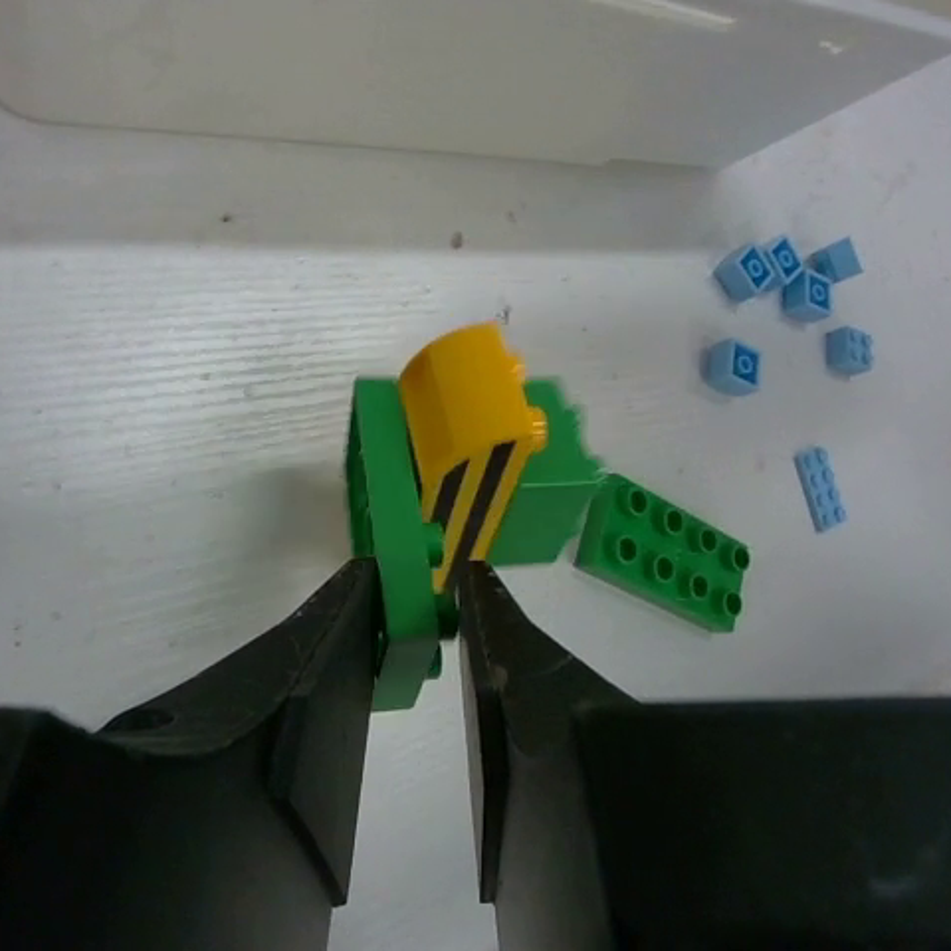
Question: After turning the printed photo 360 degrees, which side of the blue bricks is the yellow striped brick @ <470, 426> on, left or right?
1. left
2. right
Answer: 1.

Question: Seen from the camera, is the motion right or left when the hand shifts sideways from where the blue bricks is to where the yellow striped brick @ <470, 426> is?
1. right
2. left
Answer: 2.

